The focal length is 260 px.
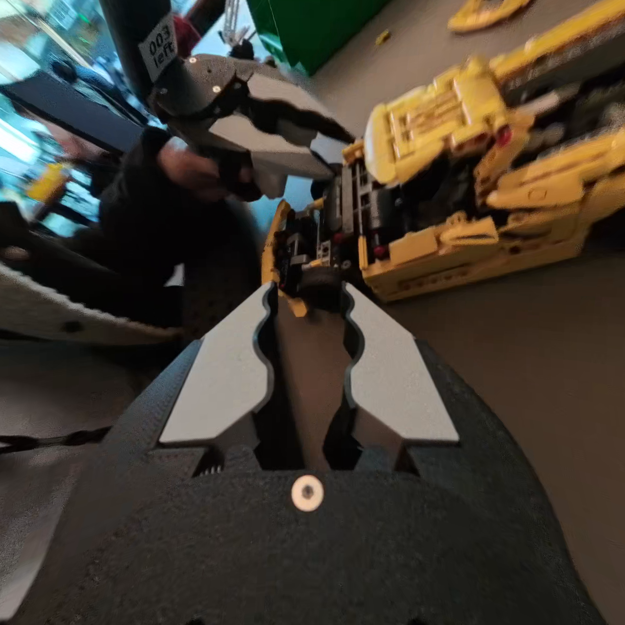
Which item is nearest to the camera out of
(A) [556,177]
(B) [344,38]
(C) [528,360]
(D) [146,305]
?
(A) [556,177]

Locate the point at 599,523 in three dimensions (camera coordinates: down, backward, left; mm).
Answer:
(80, -100, -109)

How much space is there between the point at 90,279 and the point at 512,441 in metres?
0.365

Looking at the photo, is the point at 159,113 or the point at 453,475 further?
the point at 159,113

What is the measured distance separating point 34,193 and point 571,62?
11.507 feet

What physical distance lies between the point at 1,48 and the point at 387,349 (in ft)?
23.488

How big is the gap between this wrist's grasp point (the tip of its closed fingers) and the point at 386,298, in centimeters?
5.4

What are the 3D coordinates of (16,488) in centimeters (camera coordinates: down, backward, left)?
(12.4, -18.5, 20.9)

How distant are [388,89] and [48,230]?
3.449 meters

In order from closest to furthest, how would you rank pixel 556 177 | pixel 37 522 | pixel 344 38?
pixel 556 177, pixel 37 522, pixel 344 38

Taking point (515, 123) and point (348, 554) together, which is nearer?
point (348, 554)

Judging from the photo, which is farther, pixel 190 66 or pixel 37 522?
pixel 190 66

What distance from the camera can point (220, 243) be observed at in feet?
1.008

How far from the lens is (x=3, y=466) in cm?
18.8

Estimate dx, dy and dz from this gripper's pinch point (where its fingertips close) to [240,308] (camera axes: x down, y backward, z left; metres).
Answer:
(0.013, 0.042, 0.030)

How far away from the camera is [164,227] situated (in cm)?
30.9

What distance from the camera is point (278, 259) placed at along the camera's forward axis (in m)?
0.208

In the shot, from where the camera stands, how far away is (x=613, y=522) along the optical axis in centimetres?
9.8

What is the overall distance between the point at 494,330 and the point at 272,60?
0.659 m

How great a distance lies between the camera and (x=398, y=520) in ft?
0.151

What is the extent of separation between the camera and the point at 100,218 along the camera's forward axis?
0.311 m

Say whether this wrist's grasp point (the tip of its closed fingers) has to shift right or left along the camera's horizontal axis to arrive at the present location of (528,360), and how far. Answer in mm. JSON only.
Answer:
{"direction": "right", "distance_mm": 108}

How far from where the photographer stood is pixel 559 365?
0.124 meters

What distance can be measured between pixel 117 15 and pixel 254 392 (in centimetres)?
25.4

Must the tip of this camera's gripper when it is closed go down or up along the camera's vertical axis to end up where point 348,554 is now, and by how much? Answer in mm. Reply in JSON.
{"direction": "down", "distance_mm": 54}

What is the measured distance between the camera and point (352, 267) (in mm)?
168

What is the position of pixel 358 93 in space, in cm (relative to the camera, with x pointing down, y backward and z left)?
(-26.7, -32.0, -5.7)
